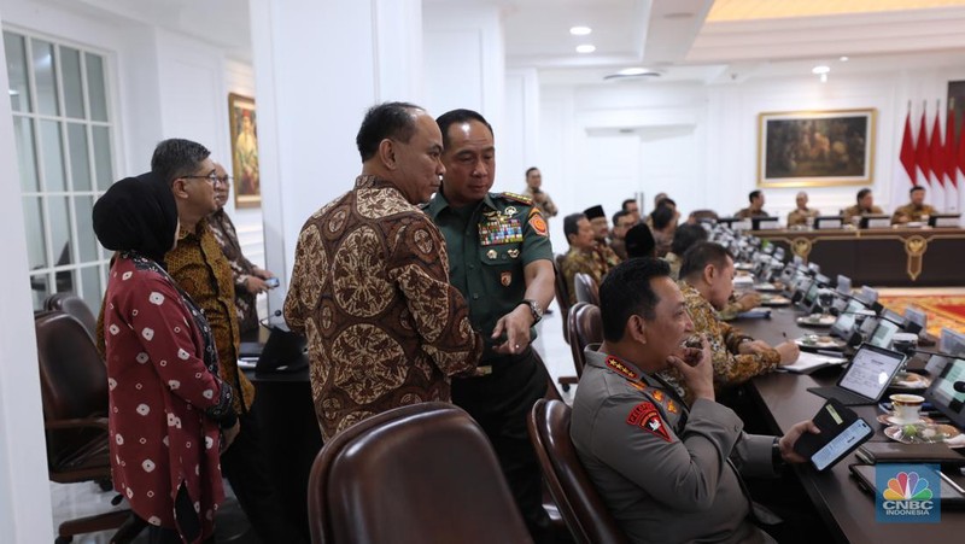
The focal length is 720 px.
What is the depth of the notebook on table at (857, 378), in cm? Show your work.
Edges: (807, 390), (906, 357)
Actual size ≈ 31.6 cm
Size in the image = √((906 − 807)² + (390 − 357)²) = 104 px
Depth = focal length × actual size / size in the image = 720 × 31.6 / 104 = 218.8 cm
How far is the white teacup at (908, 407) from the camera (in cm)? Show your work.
Edges: (890, 400), (924, 400)
Actual size ≈ 8.8 cm
Size in the image = 924 − 890 = 34 px
Depth = focal length × actual size / size in the image = 720 × 8.8 / 34 = 186.4 cm
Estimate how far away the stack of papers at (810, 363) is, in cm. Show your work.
Edges: (781, 369), (847, 360)
Actual size ≈ 23.6 cm
Size in the image = √((847 − 781)² + (369 − 360)²) = 67 px
Depth = focal length × actual size / size in the image = 720 × 23.6 / 67 = 253.6 cm
